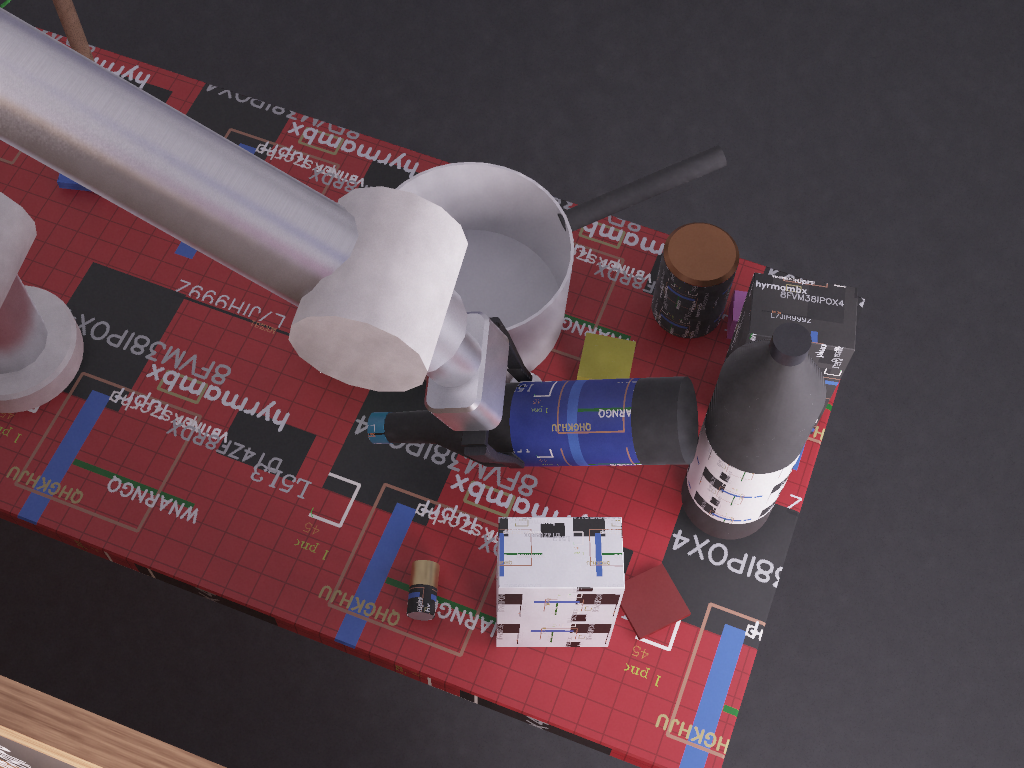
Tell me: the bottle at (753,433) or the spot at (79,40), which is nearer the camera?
The bottle at (753,433).
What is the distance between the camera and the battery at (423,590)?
Roughly 4.1 feet.
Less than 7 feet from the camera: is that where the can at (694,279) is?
Yes.
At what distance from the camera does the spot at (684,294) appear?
Roughly 4.3 feet.
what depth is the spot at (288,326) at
Roughly 4.6 feet.
